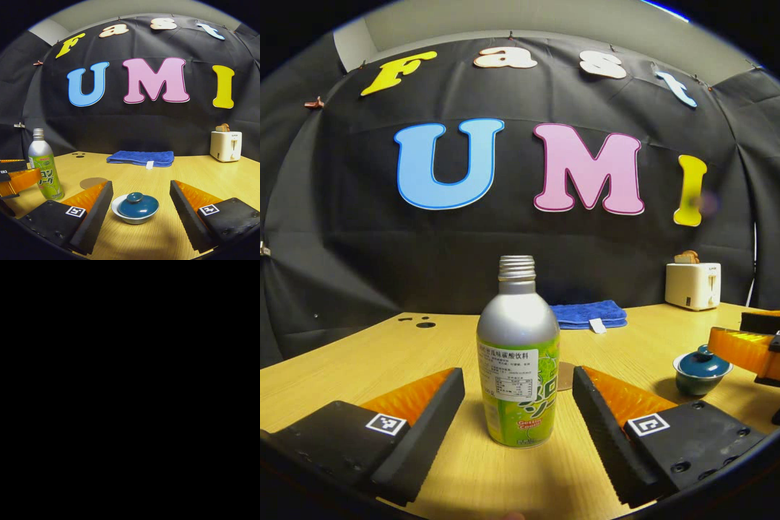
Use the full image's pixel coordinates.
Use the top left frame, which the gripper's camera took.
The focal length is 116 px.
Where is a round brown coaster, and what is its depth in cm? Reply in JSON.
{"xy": [92, 182], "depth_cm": 34.2}
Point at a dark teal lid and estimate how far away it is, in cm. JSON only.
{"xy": [135, 206], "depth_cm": 13.9}
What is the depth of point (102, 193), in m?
0.11
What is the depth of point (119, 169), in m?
0.51
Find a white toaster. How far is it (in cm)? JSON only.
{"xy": [226, 145], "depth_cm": 45.8}
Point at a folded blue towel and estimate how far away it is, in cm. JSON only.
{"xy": [141, 158], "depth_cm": 63.3}
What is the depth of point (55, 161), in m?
0.54
